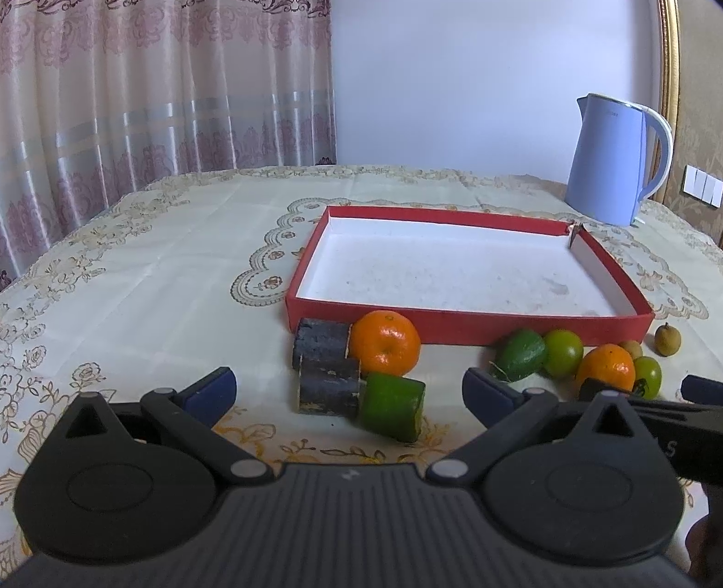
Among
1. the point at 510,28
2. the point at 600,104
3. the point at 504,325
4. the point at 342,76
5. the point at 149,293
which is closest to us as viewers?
the point at 504,325

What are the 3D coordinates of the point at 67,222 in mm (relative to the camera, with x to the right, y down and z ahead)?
(-680, -162, 566)

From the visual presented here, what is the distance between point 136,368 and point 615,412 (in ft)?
0.894

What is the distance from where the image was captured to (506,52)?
2.823ft

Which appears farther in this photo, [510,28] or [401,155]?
[401,155]

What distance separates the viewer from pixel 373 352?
7.86 inches

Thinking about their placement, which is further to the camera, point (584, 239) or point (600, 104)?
point (600, 104)

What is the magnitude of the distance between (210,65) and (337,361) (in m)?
0.998

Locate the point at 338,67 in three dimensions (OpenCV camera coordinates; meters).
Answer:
(-0.083, -0.889, 1.142)

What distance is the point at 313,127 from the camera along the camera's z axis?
1274 mm

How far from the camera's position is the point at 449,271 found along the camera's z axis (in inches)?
12.81

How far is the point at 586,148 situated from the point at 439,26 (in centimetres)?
80.8

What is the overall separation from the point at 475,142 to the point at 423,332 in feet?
3.569

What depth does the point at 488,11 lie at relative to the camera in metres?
0.800

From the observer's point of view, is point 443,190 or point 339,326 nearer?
point 339,326

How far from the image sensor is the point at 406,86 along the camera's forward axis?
3.554 ft

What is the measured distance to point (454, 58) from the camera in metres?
0.954

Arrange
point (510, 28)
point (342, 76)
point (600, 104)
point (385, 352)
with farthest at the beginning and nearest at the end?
point (342, 76), point (510, 28), point (600, 104), point (385, 352)

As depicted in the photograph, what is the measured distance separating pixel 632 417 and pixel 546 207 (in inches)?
21.69

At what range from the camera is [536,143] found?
3.278 feet

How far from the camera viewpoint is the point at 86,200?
1.960 feet

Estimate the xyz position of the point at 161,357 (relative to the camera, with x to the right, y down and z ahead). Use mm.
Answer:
(-148, 48, 221)
